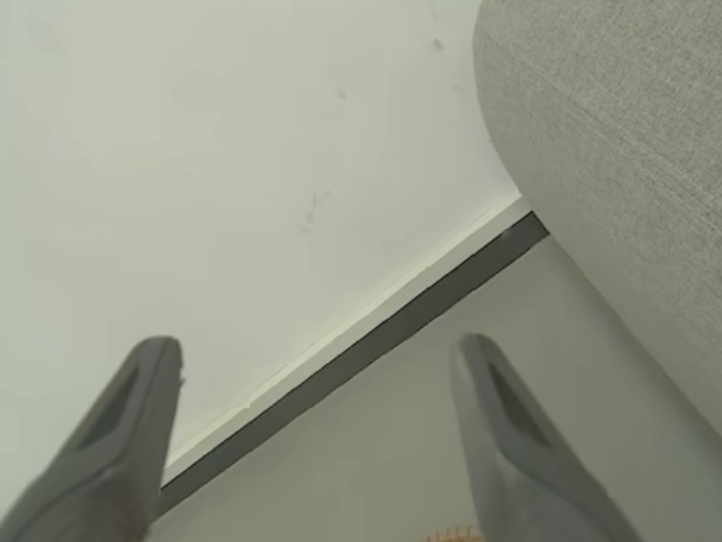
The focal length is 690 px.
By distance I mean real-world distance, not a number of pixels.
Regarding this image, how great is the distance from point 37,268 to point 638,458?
0.582 meters

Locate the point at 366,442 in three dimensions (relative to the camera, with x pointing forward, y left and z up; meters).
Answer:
(0.735, -0.006, -0.191)

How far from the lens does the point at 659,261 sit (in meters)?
0.281

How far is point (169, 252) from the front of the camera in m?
0.677

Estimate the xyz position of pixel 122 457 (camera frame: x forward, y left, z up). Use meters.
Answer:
(0.084, 0.031, -0.024)

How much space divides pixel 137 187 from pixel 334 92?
203mm

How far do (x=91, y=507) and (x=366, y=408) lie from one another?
0.701 meters

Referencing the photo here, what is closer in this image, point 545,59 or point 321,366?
point 545,59

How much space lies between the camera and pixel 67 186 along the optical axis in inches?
24.52

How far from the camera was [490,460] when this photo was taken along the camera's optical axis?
0.284 ft

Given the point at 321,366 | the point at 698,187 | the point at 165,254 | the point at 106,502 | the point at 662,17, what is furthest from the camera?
the point at 321,366

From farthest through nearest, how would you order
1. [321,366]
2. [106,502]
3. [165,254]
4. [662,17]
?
[321,366] → [165,254] → [662,17] → [106,502]

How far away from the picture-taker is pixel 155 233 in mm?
662

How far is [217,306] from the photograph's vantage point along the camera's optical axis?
71.9 cm

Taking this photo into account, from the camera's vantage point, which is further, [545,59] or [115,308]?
[115,308]

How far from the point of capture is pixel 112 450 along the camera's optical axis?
84 mm

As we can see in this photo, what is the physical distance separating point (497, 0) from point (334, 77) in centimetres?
21.4

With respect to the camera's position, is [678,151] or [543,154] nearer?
[678,151]

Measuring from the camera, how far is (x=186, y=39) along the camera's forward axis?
577 mm

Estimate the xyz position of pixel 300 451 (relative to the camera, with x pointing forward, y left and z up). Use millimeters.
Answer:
(790, 73, -218)

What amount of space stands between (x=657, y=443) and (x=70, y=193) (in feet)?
1.832

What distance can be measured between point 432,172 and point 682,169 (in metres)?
0.426

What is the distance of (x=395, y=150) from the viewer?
2.163 feet
